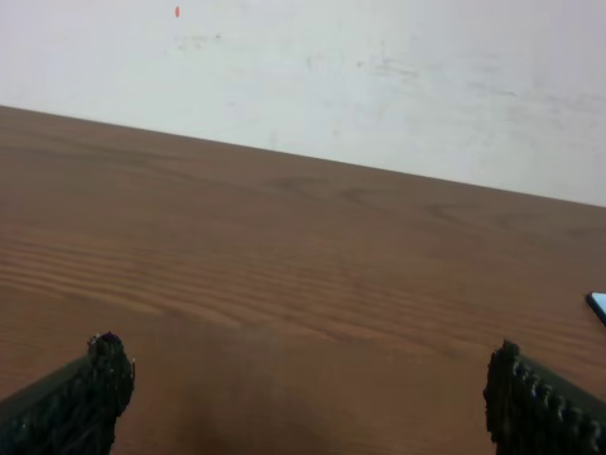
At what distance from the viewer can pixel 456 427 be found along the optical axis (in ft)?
0.888

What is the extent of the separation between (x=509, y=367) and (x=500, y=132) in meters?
0.579

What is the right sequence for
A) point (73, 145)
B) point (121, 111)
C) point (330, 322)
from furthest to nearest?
point (121, 111)
point (73, 145)
point (330, 322)

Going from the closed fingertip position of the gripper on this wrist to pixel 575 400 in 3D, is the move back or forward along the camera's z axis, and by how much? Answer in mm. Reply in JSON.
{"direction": "back", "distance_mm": 26}

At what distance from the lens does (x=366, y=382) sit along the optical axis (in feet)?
0.955

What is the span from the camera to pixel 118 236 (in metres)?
0.384

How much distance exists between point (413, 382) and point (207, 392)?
0.479ft

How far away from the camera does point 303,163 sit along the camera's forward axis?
591 millimetres

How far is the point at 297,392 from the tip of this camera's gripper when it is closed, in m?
0.196

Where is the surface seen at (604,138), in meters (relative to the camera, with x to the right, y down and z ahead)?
(0.438, -0.130, 0.585)

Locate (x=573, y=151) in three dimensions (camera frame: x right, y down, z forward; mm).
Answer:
(400, -113, 595)

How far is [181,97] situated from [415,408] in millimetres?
495

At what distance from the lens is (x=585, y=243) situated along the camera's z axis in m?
0.522

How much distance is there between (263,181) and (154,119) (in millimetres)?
205

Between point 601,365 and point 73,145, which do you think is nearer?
point 601,365

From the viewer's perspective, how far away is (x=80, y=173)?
472mm

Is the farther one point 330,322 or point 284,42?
point 284,42

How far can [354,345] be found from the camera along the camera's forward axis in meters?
0.318

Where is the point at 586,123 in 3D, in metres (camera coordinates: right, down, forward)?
(0.404, -0.148, 0.573)

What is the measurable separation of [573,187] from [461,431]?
51.8 cm

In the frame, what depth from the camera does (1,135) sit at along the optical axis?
0.519 meters

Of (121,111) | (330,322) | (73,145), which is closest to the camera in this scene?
(330,322)

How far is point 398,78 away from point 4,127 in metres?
0.526

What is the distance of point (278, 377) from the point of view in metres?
0.284

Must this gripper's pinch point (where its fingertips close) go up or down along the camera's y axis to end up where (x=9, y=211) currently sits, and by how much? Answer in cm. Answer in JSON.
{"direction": "up", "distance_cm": 4.9}

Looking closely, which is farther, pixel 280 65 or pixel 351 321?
pixel 280 65

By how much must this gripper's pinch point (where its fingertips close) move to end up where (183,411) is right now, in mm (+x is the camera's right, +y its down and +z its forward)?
(-74, 79, 157)
